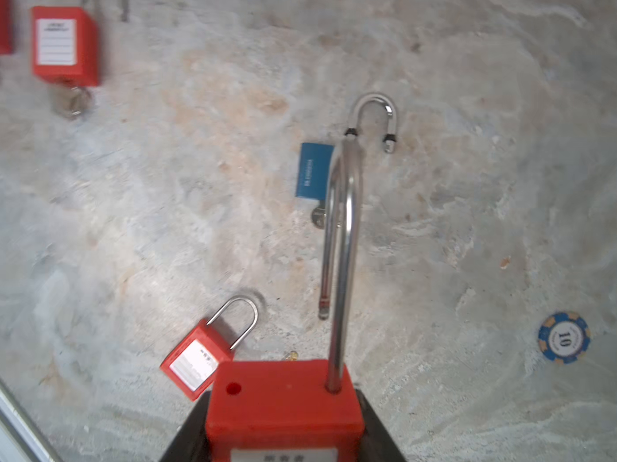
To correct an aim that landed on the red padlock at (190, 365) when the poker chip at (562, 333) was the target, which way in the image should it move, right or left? Right.
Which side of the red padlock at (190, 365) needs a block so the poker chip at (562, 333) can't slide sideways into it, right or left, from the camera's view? Right.
